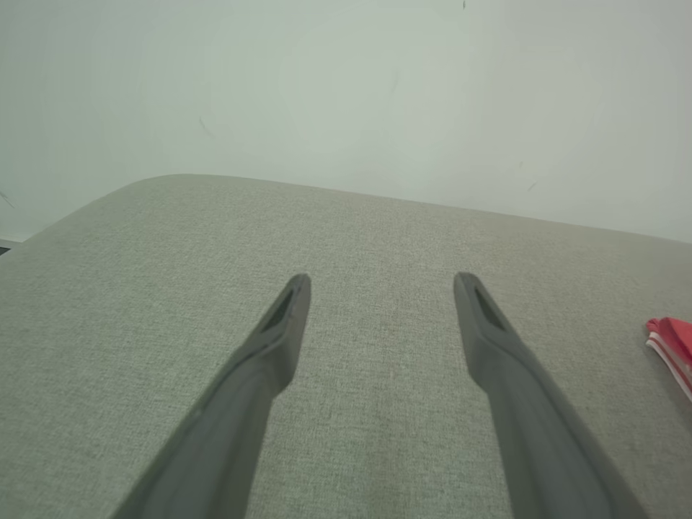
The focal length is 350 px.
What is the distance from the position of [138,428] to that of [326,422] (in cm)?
10.1

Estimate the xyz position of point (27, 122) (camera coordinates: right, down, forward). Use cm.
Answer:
(-58.9, -25.3, 67.5)

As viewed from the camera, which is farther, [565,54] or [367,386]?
[565,54]

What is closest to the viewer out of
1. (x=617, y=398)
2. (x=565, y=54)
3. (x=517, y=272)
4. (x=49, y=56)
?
(x=617, y=398)

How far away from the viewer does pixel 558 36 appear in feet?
1.63

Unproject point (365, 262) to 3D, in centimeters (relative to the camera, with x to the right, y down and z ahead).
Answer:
(1.8, 0.2, 31.6)

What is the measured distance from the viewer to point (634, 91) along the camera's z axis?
51.2cm

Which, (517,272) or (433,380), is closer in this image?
(433,380)

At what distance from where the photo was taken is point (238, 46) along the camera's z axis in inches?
22.49

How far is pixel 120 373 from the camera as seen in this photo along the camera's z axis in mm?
217

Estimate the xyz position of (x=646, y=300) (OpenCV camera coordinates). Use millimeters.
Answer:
(277, 38, 292)

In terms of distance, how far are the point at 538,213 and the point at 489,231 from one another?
31.7 cm

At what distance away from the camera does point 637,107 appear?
0.52 m

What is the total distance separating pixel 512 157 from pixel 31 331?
0.65 metres

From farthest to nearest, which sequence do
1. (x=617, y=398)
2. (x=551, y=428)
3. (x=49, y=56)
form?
1. (x=49, y=56)
2. (x=617, y=398)
3. (x=551, y=428)

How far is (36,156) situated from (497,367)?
3.025 ft

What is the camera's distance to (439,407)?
0.659 feet

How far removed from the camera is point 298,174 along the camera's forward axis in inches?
26.07

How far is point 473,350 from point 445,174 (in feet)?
1.93

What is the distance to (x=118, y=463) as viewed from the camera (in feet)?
0.58

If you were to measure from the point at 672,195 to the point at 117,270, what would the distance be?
0.84 meters

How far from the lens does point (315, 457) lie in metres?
0.18

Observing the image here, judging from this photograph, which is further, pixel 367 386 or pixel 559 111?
pixel 559 111
